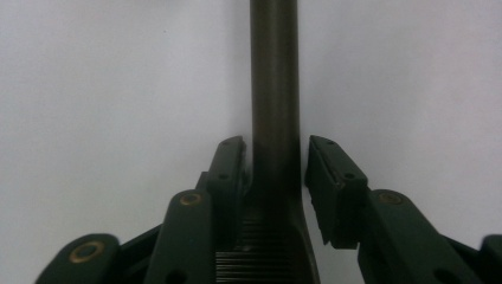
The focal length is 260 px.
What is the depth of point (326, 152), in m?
0.084
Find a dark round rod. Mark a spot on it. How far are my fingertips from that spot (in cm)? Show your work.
Where the fingertips would meet: at (274, 156), depth ≈ 11.2 cm
Dark round rod: at (274, 24), depth ≈ 8.3 cm
Forward = object depth − fingertip depth = 8.3 − 11.2 = -2.9 cm
Right of the fingertips ≈ -0.3 cm
Down from the fingertips ≈ -4.5 cm
Distance = √(forward² + right² + down²) = √((-2.9)² + (-0.3)² + (-4.5)²) = 5.4 cm
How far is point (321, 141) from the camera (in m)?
0.091
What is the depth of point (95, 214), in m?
0.110
